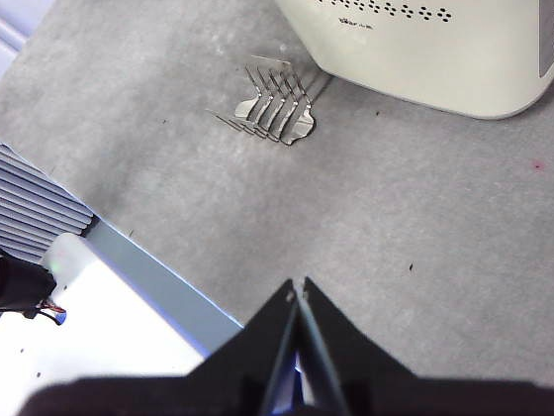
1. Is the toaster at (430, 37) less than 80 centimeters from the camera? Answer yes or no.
Yes.
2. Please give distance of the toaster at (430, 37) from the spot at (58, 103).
About 653 millimeters apart.
